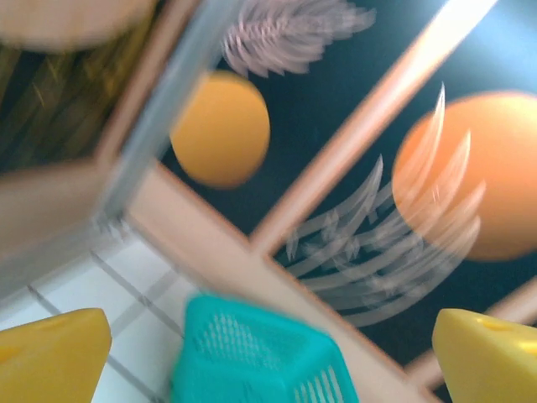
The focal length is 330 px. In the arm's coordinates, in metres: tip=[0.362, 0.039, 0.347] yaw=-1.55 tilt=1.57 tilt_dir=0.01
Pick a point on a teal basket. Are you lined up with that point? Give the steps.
Teal basket: at (252, 353)
Going straight down, the gripper lands: below the picture
Error right in the picture ~ 0.190 m
Error up in the picture ~ 0.275 m
Picture right, in the arm's axes = (cos(yaw), sin(yaw)) = (cos(-1.55), sin(-1.55)) = (0.021, -1.000)
Picture up, in the arm's axes = (-sin(yaw), cos(yaw)) = (1.000, 0.021)
Move = error right * picture right + error up * picture up = 0.190 * (0.021, -1.000) + 0.275 * (1.000, 0.021) = (0.279, -0.184) m
Target = tip + move = (0.362, 0.039) + (0.279, -0.184) = (0.641, -0.145) m
Length of the move = sqrt(0.279**2 + (-0.184)**2) = 0.334 m
Lined up (within 0.02 m)? 0.334 >= 0.02, so no
